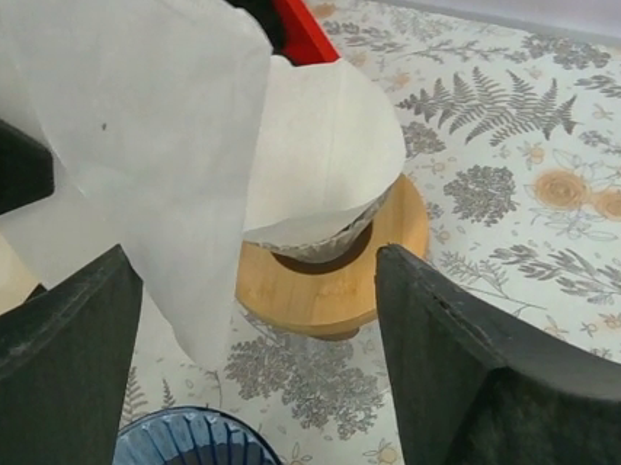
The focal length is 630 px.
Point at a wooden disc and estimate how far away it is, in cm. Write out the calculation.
Pixel: (311, 304)
Opposite edges: (250, 310), (429, 231)
Span in pixels = √((429 − 250)² + (310 − 231)²) = 196 px
Actual span ≈ 10.5 cm
Depth = focal length × actual span ÷ span in pixels = 630 × 10.5 ÷ 196 = 33.8 cm
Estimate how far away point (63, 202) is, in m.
0.153
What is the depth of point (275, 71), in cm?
31.9
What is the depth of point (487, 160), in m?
0.538
